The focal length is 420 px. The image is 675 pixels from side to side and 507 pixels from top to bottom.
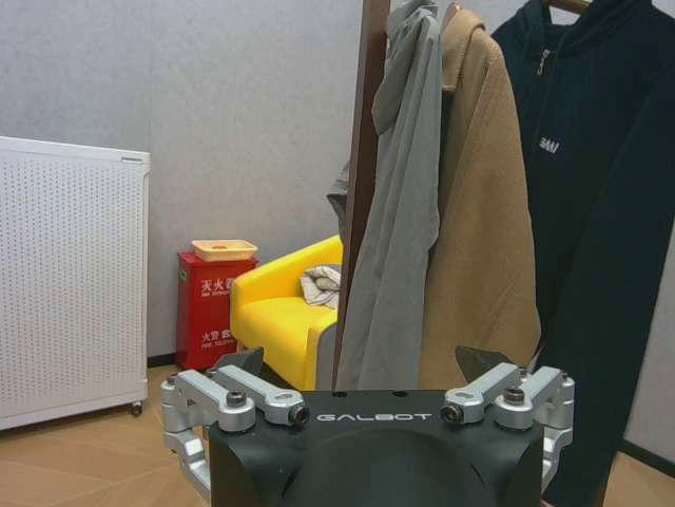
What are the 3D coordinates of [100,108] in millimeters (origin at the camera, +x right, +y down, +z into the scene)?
(-977, -618, 1690)

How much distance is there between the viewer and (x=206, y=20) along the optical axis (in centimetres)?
185.7

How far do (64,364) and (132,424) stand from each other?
1.024 ft

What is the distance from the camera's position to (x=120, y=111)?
1733 mm

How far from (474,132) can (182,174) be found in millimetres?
1743

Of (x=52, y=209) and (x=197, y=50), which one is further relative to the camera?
(x=197, y=50)

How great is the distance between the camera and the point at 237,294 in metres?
1.75

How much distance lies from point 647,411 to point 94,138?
8.085 ft

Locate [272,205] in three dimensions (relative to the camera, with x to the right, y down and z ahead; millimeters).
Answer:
(-356, -287, 2226)

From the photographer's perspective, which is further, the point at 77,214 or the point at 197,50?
the point at 197,50

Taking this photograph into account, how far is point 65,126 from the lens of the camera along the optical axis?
163.1 centimetres

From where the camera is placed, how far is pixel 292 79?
216.3cm

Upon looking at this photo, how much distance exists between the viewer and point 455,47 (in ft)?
1.58

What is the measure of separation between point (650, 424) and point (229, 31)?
96.16 inches

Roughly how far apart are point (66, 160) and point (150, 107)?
2.307 ft

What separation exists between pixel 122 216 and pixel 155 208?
544mm

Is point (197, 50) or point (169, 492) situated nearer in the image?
point (169, 492)

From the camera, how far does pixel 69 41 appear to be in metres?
1.58

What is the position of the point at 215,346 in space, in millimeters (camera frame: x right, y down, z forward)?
(-547, 388, 1840)

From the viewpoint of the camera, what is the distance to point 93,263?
1.31 m

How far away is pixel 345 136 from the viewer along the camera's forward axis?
240.0 cm
